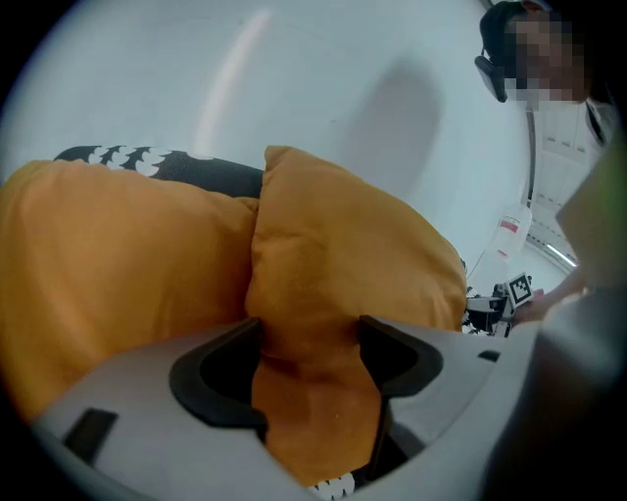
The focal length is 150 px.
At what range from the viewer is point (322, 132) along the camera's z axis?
9.14 inches

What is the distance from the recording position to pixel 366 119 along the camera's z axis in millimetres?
227

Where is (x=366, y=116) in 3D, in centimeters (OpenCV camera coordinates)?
(11.1, -25.8, 22.4)

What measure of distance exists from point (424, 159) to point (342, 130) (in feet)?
0.81

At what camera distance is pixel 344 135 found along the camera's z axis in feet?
0.79

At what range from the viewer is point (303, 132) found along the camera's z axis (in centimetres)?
22.7

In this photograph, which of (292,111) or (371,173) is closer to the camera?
(292,111)

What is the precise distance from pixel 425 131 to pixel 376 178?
203 millimetres

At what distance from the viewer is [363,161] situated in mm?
272

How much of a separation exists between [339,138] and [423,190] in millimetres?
287

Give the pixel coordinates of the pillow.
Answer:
[352,245]

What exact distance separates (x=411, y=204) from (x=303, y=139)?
327 mm

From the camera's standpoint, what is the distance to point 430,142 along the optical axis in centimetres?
27.6

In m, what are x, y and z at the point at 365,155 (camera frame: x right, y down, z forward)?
(0.115, -0.191, 0.265)

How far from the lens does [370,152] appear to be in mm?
263

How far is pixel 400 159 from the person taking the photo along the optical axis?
28.4 cm
